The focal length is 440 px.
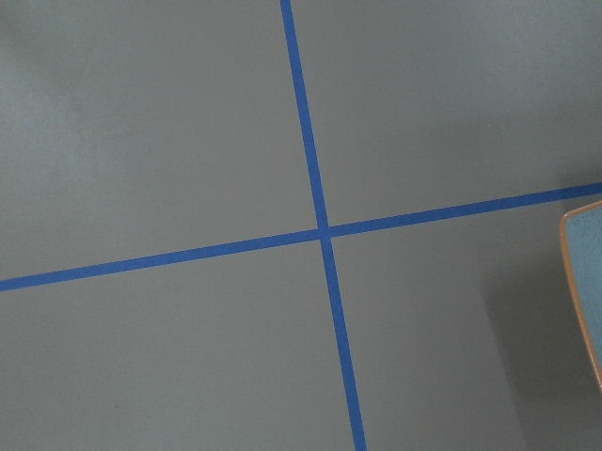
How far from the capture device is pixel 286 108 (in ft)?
1.373

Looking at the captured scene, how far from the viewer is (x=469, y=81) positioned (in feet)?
1.364

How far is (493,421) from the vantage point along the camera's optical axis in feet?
1.238

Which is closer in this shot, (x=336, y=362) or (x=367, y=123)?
(x=336, y=362)

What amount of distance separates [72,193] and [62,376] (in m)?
0.169

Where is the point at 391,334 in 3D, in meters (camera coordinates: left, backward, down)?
(-0.081, -0.390, 0.095)

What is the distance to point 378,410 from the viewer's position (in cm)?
38.3

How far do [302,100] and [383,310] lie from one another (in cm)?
21.2

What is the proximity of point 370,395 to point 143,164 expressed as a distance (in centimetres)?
29.8

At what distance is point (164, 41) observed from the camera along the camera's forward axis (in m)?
0.431

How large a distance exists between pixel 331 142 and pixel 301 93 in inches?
2.22

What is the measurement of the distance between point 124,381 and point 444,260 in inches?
12.15

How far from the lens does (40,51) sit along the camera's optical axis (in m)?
0.435

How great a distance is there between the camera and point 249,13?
432 mm

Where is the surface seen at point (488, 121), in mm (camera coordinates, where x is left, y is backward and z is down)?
(-176, -410, -99)

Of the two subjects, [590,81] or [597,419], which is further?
[590,81]

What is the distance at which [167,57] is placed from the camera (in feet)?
1.408

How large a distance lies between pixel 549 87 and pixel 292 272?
300mm

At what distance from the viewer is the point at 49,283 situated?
406 millimetres

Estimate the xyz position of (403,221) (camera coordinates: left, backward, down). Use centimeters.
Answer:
(-9.4, -40.2, -0.6)

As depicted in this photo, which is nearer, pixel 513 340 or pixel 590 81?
pixel 513 340
